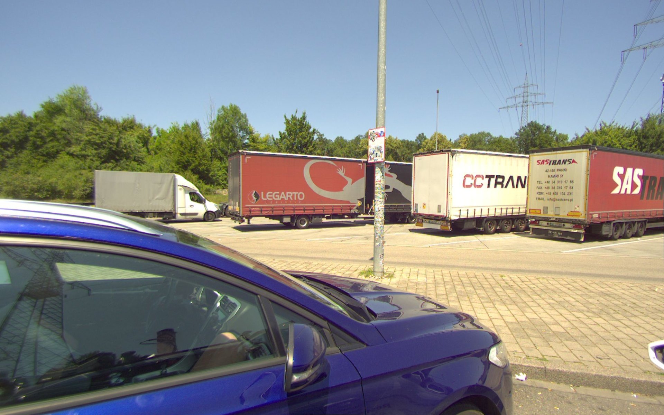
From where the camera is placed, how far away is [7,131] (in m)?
36.7

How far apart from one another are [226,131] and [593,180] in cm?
3679

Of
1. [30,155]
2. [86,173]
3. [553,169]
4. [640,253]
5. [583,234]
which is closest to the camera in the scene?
[640,253]

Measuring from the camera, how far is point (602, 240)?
1463 centimetres

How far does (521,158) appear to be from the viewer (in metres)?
18.5

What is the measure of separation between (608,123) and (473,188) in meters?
34.3

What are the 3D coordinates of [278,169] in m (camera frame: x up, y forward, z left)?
(2.10, 18.31, 2.99)

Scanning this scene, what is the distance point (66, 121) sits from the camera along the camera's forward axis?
40616 millimetres

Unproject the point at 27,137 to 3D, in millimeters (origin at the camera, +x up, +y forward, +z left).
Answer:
(8163, 39873, 35992)

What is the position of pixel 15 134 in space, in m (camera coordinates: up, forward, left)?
(8.02, 37.53, 35.18)

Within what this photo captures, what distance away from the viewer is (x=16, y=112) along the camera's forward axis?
3907 centimetres

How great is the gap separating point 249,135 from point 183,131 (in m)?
7.66

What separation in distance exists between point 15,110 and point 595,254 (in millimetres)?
57756

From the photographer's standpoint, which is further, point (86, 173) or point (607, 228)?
point (86, 173)

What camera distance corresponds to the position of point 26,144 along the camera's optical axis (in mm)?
37639

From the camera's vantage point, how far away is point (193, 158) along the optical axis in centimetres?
3642

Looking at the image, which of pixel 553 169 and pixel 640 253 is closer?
pixel 640 253

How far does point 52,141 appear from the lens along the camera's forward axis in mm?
39814

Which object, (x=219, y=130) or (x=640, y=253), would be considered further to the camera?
(x=219, y=130)

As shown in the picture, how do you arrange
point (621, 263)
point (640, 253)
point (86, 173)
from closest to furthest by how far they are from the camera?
point (621, 263)
point (640, 253)
point (86, 173)

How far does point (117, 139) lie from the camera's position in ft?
131

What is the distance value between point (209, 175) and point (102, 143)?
35.4 feet

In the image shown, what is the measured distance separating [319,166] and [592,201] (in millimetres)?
13156
